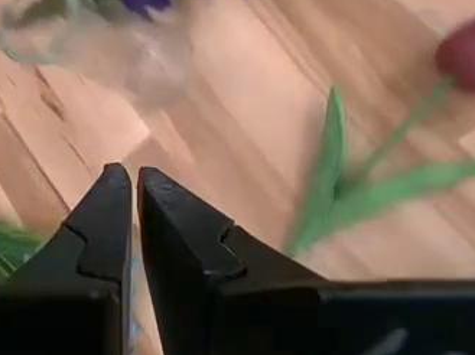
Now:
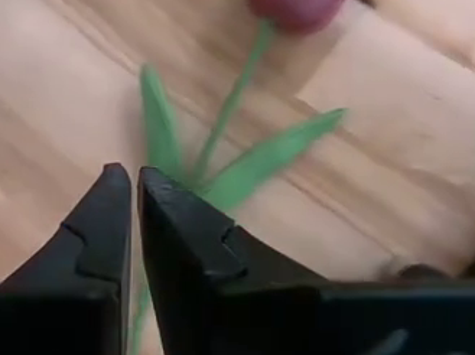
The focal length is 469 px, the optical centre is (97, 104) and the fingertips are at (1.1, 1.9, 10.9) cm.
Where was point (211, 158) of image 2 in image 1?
[371, 171]
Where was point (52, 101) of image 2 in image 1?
[251, 98]
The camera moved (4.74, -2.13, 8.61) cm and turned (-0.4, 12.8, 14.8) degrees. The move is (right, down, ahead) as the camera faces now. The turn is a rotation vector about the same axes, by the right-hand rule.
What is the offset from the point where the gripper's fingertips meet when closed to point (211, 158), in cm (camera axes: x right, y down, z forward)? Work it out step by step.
Same point in image 1: (371, 171)
Lens distortion: small
Corrected for the turn = (371, 171) rotated by (0.4, -12.8, -14.8) degrees = (252, 109)
Disparity in y = 109 - 158 = -49 px
Pixels from centre = 109 - 104 = 5 px
Depth = (focal length * move down - pixels from centre * move ahead) / disparity = (469 * (-2.13) - 5 * 8.61) / (-49) = (-998.97 - 43.05) / (-49) = -1042.02 / (-49) = 21.3 cm
Right of the camera = (x - centre x) * depth / focal length = (211 - 97) * 21.3 / 469 = 5.2 cm
Down from the camera = (y - centre y) * depth / focal length = (158 - 104) * 21.3 / 469 = 2.5 cm
From the fingertips = (right, down, depth) - fingertips = (5.2, 2.5, 21.3) - (1.1, 1.9, 10.9) = (4.1, 0.6, 10.4) cm
Between the fingers? no
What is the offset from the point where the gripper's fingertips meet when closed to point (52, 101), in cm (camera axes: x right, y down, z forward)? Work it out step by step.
Same point in image 1: (251, 98)
Lens distortion: small
Corrected for the turn = (251, 98) rotated by (0.4, -12.8, -14.8) degrees = (136, 71)
Disparity in x = 136 - 52 = 84 px
Pixels from centre = 136 - 97 = 39 px
Depth = (focal length * move right - pixels from centre * move ahead) / disparity = (469 * 4.74 - 39 * 8.61) / 84 = (2223.06 - 335.79) / 84 = 1887.27 / 84 = 22.5 cm
Right of the camera = (x - centre x) * depth / focal length = (52 - 97) * 22.5 / 469 = -2.2 cm
Down from the camera = (y - centre y) * depth / focal length = (101 - 104) * 22.5 / 469 = -0.1 cm
From the fingertips = (right, down, depth) - fingertips = (-2.2, -0.1, 22.5) - (1.1, 1.9, 10.9) = (-3.3, -2.0, 11.6) cm
Between the fingers? no
